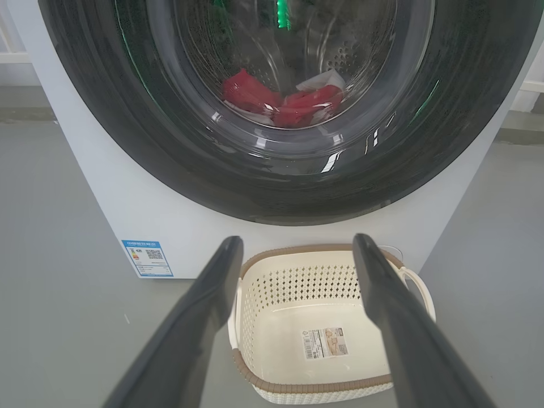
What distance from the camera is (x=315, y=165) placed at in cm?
37.8

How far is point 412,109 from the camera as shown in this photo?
311 mm

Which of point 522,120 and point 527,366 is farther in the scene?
point 522,120

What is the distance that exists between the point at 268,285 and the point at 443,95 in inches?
16.51

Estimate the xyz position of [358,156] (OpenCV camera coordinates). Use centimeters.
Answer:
(11.4, -6.3, 35.7)

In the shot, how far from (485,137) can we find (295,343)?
459mm

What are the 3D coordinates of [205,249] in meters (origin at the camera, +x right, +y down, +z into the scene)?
(-0.125, 0.085, 0.542)

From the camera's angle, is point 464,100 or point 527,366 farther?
point 527,366

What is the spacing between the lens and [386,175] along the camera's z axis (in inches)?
13.79

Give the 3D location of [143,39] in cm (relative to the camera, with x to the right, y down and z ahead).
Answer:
(-13.9, -17.8, 30.4)

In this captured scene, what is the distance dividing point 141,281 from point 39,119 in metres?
0.905

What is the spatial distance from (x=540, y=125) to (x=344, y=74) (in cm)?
126.2

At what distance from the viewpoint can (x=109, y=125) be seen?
33.8 centimetres

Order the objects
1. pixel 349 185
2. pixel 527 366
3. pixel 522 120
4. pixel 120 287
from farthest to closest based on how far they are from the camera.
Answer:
1. pixel 522 120
2. pixel 120 287
3. pixel 527 366
4. pixel 349 185

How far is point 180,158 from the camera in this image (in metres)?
0.365

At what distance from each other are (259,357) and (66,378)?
0.335m

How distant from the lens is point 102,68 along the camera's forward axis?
0.984 feet

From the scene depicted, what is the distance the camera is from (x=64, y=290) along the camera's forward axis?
626 millimetres

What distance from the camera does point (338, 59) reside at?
1.292ft

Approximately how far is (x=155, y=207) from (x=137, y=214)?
41 mm

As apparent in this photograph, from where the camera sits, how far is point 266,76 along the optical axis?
41.8cm

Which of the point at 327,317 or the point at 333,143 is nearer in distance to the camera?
the point at 333,143

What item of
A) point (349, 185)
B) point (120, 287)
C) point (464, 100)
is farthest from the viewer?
point (120, 287)
